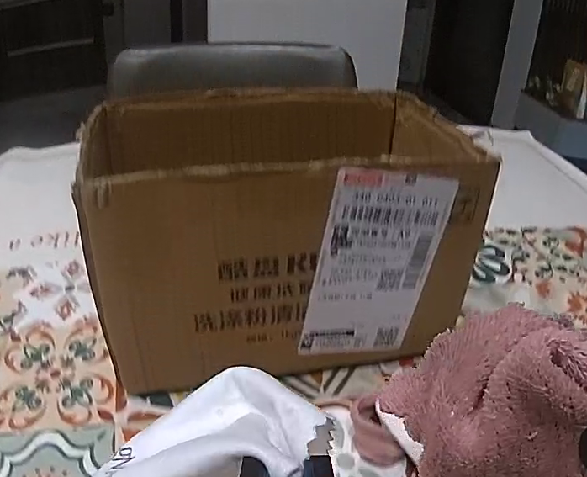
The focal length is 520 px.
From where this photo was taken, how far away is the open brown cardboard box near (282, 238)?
271 millimeters
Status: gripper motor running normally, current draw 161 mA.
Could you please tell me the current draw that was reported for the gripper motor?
The reported current draw is 161 mA.
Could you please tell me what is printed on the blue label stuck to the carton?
The label on the carton is actually white rather than blue, and its small print is too blurry to read reliably.
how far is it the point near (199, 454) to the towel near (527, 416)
99 millimeters
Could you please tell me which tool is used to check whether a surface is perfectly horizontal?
A spirit level.
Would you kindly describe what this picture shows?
An open brown cardboard box with a shipping label stands on a colourful patterned tablecloth, with a white cloth and a fluffy pink item in front of it and a dark chair behind.
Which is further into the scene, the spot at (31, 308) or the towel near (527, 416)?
The spot at (31, 308)
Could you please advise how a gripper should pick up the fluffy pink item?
Pinch a fold of the soft fabric firmly and lift it slowly so that it doesn't slip or snag.
